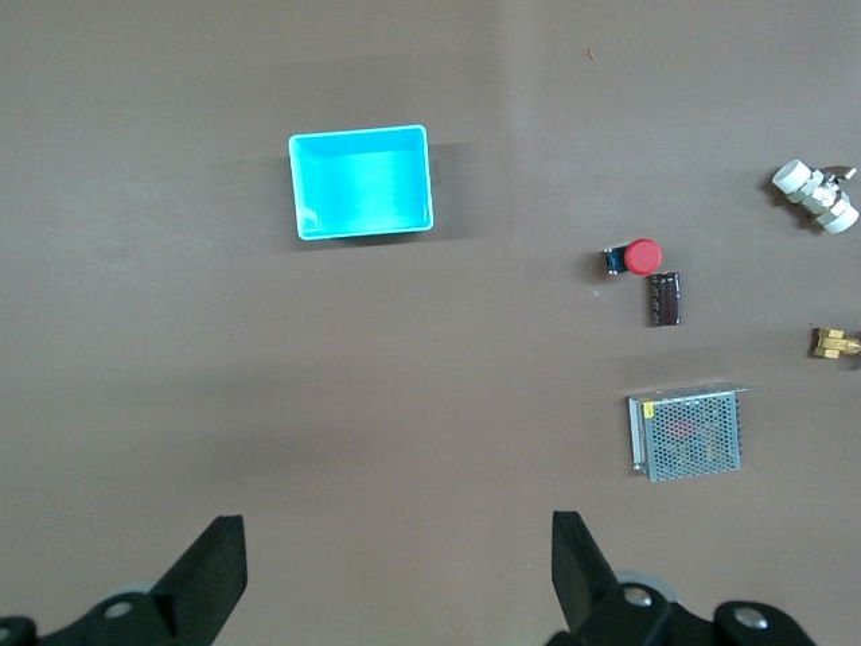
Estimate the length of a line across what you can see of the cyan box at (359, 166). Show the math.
Physical size ≈ 12.4 cm
Opposite edges: (357, 129), (365, 235)
Size in the image = sqrt((365 - 357)^2 + (235 - 129)^2) = 106 px
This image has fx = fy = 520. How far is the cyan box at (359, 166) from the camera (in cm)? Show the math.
Distance from the camera = focal length * physical size / size in the image = 520 * 12.4 / 106 = 60.8 cm
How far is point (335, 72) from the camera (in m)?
0.60
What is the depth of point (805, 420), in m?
0.65
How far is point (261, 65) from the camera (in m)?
0.60
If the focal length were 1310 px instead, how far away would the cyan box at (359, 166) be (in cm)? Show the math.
Distance from the camera = focal length * physical size / size in the image = 1310 * 12.4 / 106 = 153.2 cm
